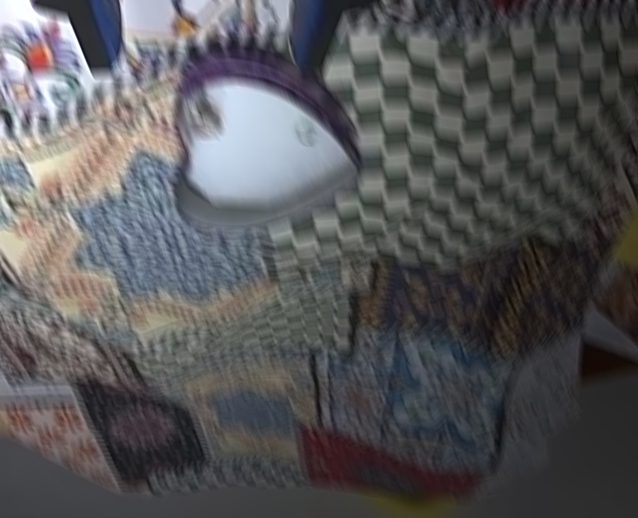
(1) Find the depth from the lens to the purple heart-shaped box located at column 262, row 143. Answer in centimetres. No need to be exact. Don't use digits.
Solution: Twenty-six centimetres.
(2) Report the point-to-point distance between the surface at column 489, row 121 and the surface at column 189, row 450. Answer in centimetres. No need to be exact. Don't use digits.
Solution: Sixty-four centimetres.
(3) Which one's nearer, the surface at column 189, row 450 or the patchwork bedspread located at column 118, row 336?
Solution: The patchwork bedspread located at column 118, row 336.
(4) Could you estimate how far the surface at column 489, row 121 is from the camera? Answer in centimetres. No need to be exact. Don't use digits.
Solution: Twenty-seven centimetres.
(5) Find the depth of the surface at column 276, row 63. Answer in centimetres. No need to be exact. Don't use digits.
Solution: Twenty-four centimetres.
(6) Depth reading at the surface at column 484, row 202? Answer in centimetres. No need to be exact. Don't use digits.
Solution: Thirty-one centimetres.
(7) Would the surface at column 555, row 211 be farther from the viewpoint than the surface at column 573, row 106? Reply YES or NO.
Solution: YES.
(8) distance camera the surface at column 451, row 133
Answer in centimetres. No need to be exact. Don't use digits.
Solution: Twenty-eight centimetres.
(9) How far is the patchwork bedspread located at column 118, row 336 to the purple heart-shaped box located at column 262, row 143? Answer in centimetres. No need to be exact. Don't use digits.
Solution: Twenty-three centimetres.
